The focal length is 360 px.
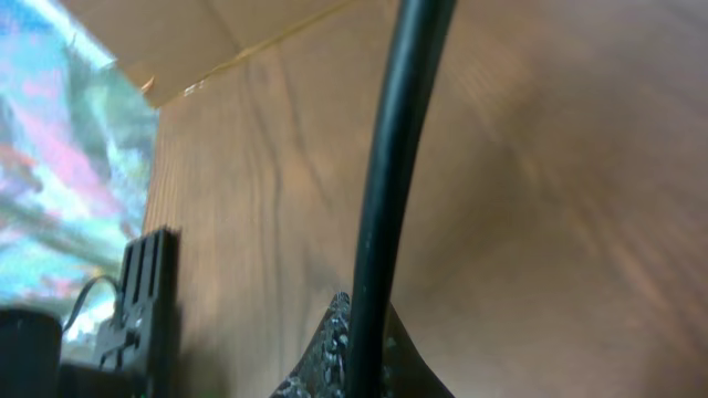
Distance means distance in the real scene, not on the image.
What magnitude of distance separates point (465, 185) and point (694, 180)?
0.166 metres

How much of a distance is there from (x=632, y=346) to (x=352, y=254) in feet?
0.704

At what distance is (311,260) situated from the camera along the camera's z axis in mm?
355

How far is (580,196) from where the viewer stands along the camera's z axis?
29.1 cm

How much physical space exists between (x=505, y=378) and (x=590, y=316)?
7.2cm

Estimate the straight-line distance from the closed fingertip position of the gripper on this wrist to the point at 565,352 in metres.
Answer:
0.212

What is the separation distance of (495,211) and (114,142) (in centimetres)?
77.1

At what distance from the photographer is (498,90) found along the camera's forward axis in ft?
1.284

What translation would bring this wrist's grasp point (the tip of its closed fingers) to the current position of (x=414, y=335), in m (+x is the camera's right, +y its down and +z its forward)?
(0.049, 0.072, 0.183)

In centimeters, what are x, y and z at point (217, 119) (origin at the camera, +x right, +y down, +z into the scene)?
(-21.6, -12.6, 58.2)

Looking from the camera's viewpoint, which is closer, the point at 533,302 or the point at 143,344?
the point at 533,302

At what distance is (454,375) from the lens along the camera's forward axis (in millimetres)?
252

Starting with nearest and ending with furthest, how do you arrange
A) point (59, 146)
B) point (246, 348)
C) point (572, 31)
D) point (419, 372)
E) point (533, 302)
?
1. point (419, 372)
2. point (533, 302)
3. point (246, 348)
4. point (572, 31)
5. point (59, 146)

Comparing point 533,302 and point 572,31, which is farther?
point 572,31

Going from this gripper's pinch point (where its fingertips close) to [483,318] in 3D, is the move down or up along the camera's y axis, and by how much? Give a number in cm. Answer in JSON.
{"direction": "down", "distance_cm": 5.5}

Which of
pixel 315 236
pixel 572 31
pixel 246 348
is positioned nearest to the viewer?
pixel 246 348

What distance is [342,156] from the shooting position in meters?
0.422

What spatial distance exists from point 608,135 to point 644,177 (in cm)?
5.0

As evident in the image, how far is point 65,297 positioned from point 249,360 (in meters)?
1.111

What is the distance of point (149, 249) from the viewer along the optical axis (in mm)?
428

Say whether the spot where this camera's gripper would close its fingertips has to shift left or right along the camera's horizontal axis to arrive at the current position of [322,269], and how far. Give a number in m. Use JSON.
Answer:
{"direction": "left", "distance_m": 0.027}

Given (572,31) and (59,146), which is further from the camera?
(59,146)

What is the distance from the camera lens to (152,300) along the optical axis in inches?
14.64

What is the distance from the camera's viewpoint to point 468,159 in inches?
13.92

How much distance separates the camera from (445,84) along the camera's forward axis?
0.430 meters

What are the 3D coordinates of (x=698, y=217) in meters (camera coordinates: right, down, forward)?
(0.246, 0.014, 0.251)

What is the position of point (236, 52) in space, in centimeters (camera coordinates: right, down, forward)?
(-21.4, -27.0, 66.7)
